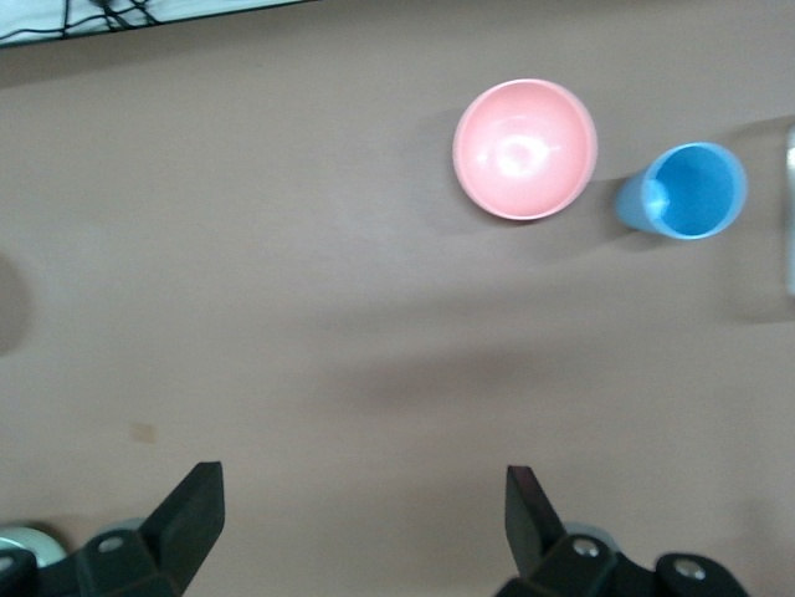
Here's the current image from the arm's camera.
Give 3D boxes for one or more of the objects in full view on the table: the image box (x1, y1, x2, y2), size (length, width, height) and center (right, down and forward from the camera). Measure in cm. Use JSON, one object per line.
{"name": "blue plastic cup", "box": [616, 142, 748, 240], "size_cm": [8.3, 8.1, 11.0], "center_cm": [26.3, -9.9, 46.7]}
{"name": "pink bowl", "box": [453, 80, 597, 220], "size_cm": [13.7, 13.5, 4.8], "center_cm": [12.8, -15.1, 50.0]}

